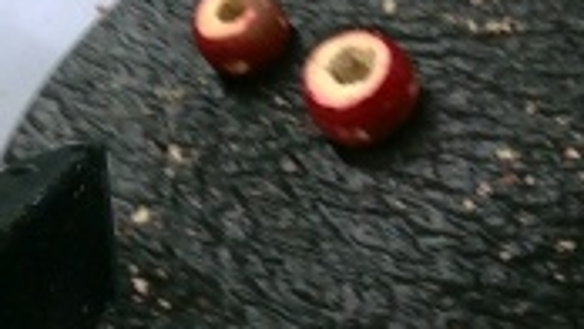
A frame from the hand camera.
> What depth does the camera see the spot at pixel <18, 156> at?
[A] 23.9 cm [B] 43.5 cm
[A] 23.9 cm
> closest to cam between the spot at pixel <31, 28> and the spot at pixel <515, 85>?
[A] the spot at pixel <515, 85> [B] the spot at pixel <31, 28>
[A] the spot at pixel <515, 85>
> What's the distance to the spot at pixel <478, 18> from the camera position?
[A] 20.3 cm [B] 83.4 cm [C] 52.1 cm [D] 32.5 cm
[A] 20.3 cm
